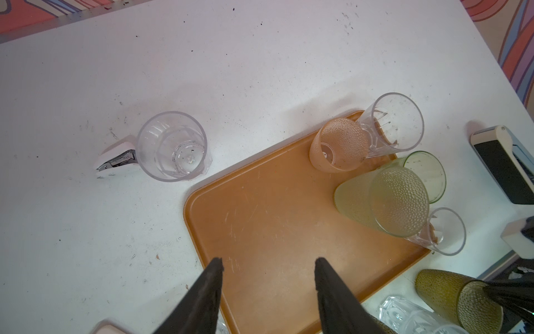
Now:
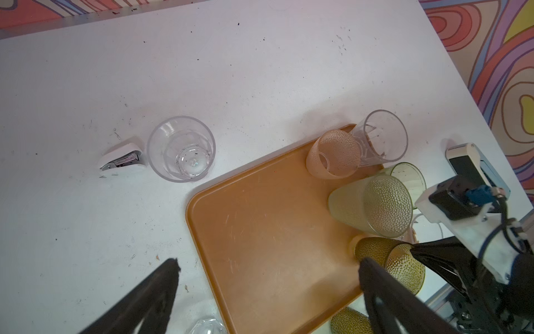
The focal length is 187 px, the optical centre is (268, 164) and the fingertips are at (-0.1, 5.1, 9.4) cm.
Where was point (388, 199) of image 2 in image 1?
[401, 193]
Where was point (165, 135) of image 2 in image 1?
[156, 133]
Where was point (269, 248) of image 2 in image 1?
[271, 247]
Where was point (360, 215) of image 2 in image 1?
[367, 212]
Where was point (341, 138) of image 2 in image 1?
[346, 127]
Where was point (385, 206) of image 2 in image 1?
[397, 201]
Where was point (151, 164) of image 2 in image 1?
[140, 164]
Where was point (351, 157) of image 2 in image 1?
[358, 148]
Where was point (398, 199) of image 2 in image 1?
[412, 193]
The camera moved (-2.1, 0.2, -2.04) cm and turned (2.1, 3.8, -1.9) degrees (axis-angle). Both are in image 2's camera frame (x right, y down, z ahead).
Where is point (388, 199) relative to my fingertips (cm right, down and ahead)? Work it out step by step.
Match in image 1: (401, 193)
Lens distortion: small
Corrected for the turn = (401, 193) rotated by (-2.1, -3.8, 1.9) degrees = (383, 203)
Disparity in x = 383 - 388 = -5 px, too small to triangulate
Depth by eye ≈ 25.5 cm
Right of the camera ≈ 16.4 cm
Down from the camera ≈ 4.5 cm
Offset = (right, down, depth) - fingertips = (16.4, 4.5, 25.5) - (-0.1, 5.1, 9.4) = (16.5, -0.6, 16.1) cm
Between the fingers? no
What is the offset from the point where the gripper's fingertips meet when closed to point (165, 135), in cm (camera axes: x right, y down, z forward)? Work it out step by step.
Match in image 1: (156, 133)
Lens distortion: small
Corrected for the turn = (156, 133) rotated by (-2.1, -3.8, 1.9) degrees = (140, 135)
Disparity in x = 140 - 165 = -25 px
Pixels from centre = 140 - 268 = -128 px
Depth = (focal length · move right - pixels from centre · move ahead) / disparity = (187 · (-2.1) - (-128) · (-2.04)) / (-25) = (-392.7 - 261.12) / (-25) = -653.82 / (-25) = 26.2 cm
Right of the camera ≈ -14.5 cm
Down from the camera ≈ -3.7 cm
Offset = (right, down, depth) - fingertips = (-14.5, -3.7, 26.2) - (-0.1, 5.1, 9.4) = (-14.4, -8.8, 16.8) cm
Between the fingers? no
